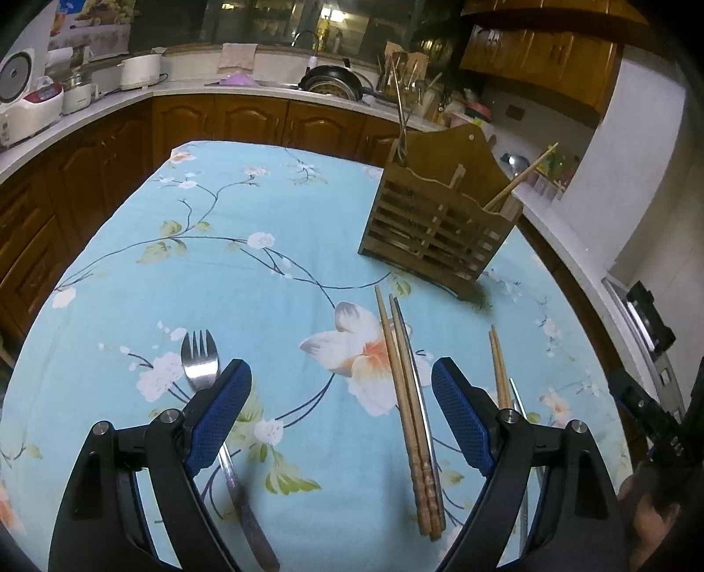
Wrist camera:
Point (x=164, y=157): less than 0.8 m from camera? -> no
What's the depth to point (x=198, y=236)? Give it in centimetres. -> 26.9 cm
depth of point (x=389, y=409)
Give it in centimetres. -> 19.2 cm
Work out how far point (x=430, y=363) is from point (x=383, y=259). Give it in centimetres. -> 13.7 cm
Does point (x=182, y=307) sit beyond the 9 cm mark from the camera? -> yes
